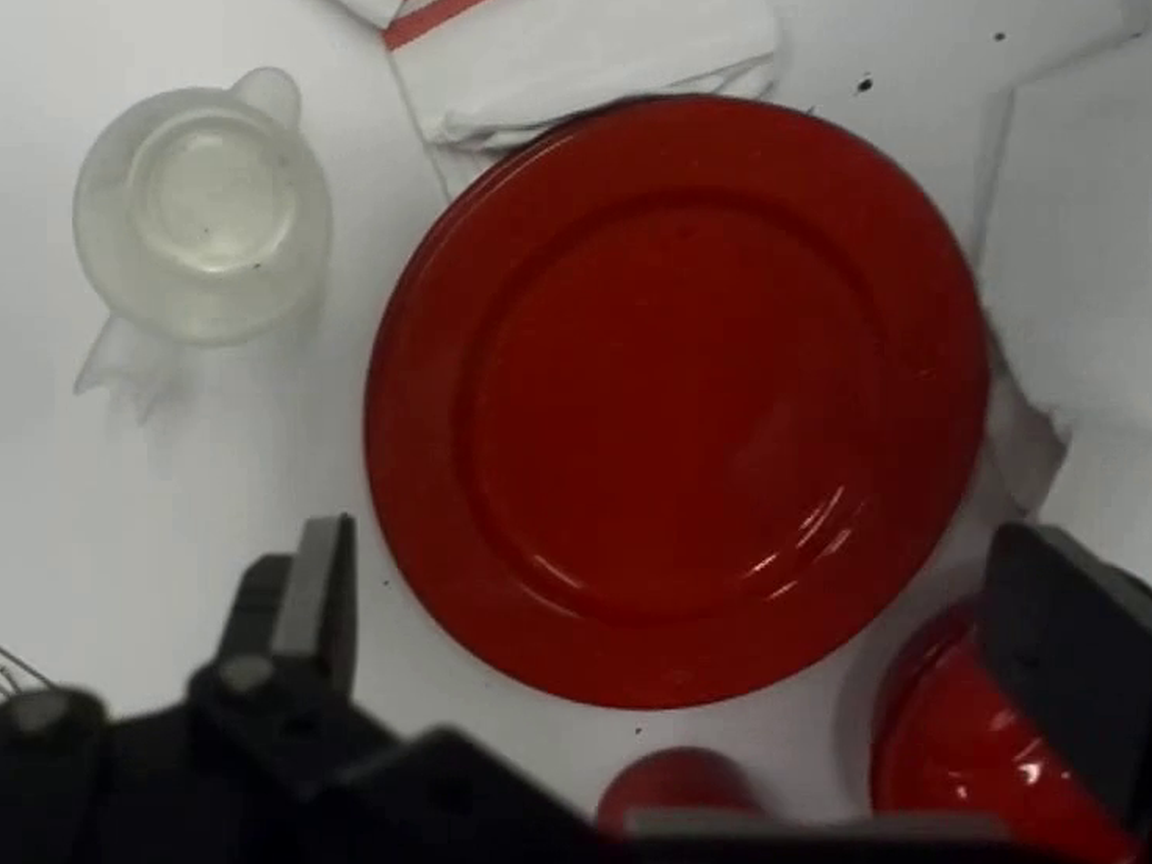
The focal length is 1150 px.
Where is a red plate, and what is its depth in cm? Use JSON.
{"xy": [680, 373], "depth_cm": 47.1}
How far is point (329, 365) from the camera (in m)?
0.47
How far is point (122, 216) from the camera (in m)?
0.44
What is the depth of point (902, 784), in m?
0.50
